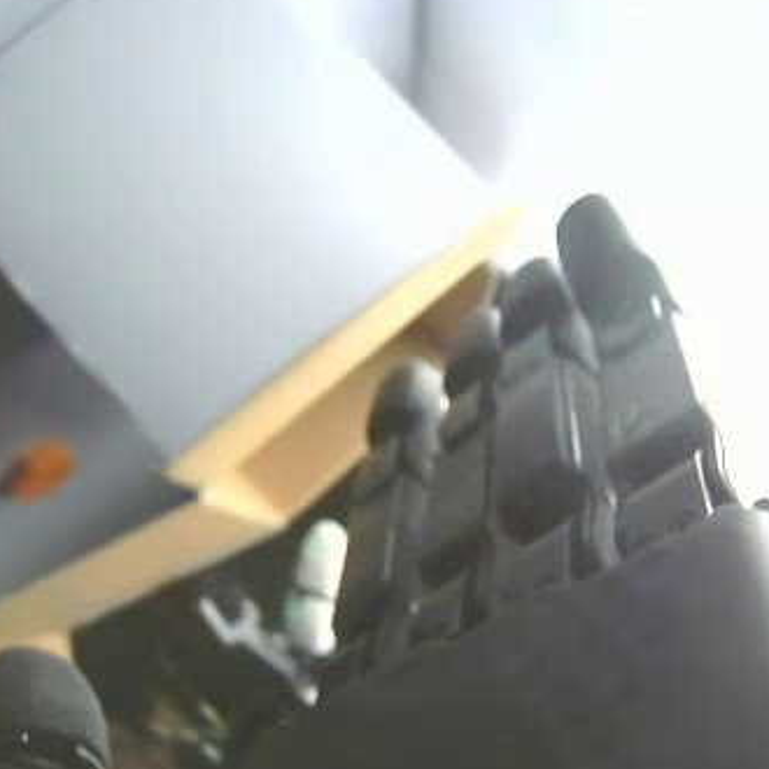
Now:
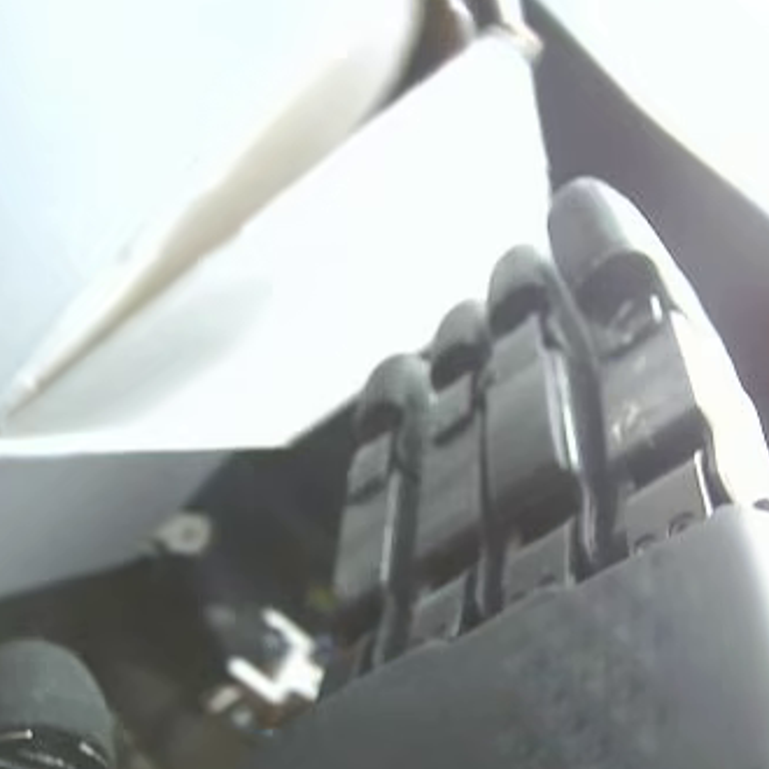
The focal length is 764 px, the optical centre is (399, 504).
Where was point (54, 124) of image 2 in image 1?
[289, 304]
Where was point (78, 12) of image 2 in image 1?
[311, 245]
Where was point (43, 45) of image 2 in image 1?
[286, 258]
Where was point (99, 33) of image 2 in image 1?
[323, 259]
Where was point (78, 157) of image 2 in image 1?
[303, 324]
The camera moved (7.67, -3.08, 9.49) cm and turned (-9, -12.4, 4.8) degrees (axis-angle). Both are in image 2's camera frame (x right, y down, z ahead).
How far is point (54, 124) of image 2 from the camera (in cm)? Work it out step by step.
Same point in image 1: (289, 304)
Lens distortion: small
Without the rotation = (289, 304) rotated by (9, 12.4, -4.8) degrees = (432, 175)
Shift in x = 432 - 54 = 378 px
Pixels from centre = 432 - 399 = 33 px
Depth = (focal length * move right - pixels from centre * move ahead) / shift = (764 * 7.67 - 33 * 9.49) / 378 = (5859.88 - 313.17) / 378 = 5546.71 / 378 = 14.7 cm
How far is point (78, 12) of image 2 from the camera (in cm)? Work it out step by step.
Same point in image 1: (311, 245)
Lens distortion: small
Without the rotation = (311, 245) rotated by (9, 12.4, -4.8) degrees = (449, 106)
Shift in x = 449 - 78 = 371 px
Pixels from centre = 449 - 399 = 50 px
Depth = (focal length * move right - pixels from centre * move ahead) / shift = (764 * 7.67 - 50 * 9.49) / 371 = (5859.88 - 474.5) / 371 = 5385.38 / 371 = 14.5 cm
